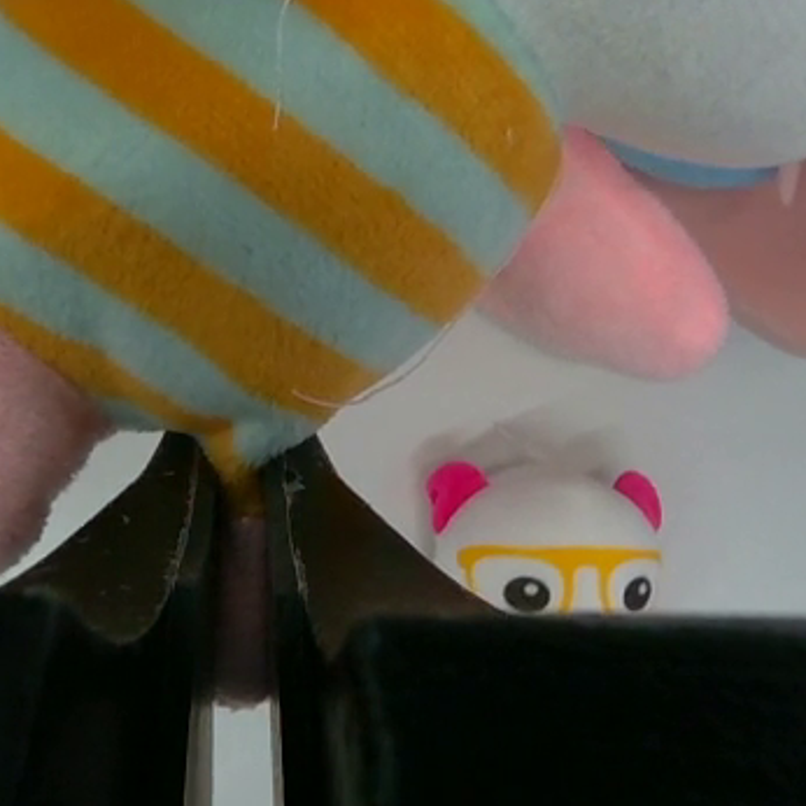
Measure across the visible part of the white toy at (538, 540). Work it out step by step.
Physical size ≈ 11.7 cm
Endpoints: (433, 534), (659, 547)
Size in the image = √((659 − 433)² + (547 − 534)²) = 226 px
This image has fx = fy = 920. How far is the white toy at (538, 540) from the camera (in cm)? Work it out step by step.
Depth = focal length × physical size ÷ size in the image = 920 × 11.7 ÷ 226 = 47.6 cm
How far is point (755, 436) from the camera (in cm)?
60.4
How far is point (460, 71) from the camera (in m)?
0.093
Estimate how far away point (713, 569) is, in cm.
58.4
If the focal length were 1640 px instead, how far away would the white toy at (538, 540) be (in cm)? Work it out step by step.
Depth = focal length × physical size ÷ size in the image = 1640 × 11.7 ÷ 226 = 84.9 cm
